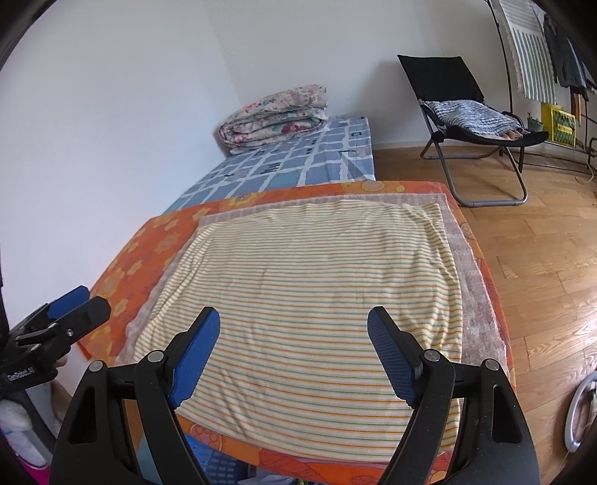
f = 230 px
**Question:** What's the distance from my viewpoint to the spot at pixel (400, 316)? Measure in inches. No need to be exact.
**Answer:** Roughly 11 in from the viewpoint.

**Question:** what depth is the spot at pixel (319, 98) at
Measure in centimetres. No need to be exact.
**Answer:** It's 114 cm away.

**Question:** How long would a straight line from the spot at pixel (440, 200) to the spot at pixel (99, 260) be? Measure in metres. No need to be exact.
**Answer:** It comes to 1.17 m.

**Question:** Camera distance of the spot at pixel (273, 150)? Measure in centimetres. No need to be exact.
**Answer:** I'd say 122 cm.

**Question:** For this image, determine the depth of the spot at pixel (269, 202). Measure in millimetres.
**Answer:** Roughly 638 mm from the viewpoint.

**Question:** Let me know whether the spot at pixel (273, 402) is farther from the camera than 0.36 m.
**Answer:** Nope.

